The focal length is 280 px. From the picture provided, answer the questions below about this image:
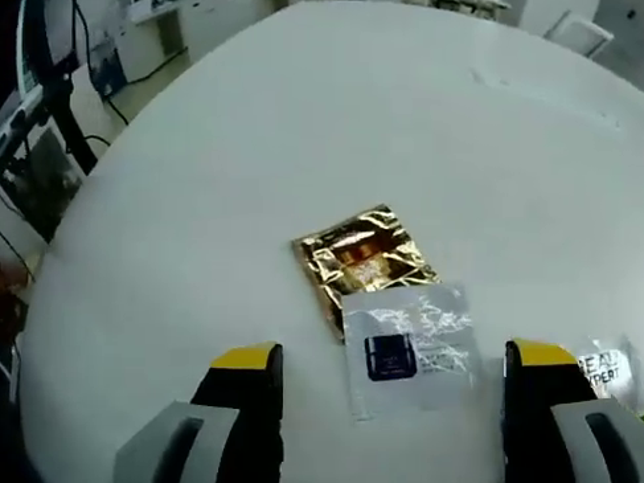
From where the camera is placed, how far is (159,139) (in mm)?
247

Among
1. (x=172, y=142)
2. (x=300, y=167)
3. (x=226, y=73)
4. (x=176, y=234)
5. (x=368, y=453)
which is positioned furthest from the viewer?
(x=226, y=73)

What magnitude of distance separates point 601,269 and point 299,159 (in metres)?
0.24

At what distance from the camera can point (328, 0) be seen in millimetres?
620

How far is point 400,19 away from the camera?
44.9 cm

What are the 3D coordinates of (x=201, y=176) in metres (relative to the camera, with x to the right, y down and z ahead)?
(-0.098, -0.048, 0.204)

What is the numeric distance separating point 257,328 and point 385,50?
14.96 inches

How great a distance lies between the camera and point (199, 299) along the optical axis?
0.489ft

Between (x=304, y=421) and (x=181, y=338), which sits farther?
(x=181, y=338)

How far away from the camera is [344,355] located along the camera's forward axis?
4.96 inches

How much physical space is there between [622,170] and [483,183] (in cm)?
22.6

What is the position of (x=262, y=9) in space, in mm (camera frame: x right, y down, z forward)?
(-625, -1846, 1686)

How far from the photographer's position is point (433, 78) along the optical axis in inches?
10.47

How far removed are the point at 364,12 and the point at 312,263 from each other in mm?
642

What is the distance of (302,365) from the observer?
12.5 centimetres

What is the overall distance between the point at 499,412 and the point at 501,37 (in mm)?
711

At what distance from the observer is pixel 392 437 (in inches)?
3.98

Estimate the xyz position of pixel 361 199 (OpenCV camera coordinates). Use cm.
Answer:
(2.5, -2.7, 17.5)

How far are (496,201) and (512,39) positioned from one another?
0.62 metres

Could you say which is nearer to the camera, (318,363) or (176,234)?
(318,363)

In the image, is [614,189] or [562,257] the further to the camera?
[614,189]

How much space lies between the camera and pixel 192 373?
0.415ft

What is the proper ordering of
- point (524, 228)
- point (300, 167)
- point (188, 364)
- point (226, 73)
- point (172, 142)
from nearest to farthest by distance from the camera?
point (188, 364) < point (524, 228) < point (300, 167) < point (172, 142) < point (226, 73)
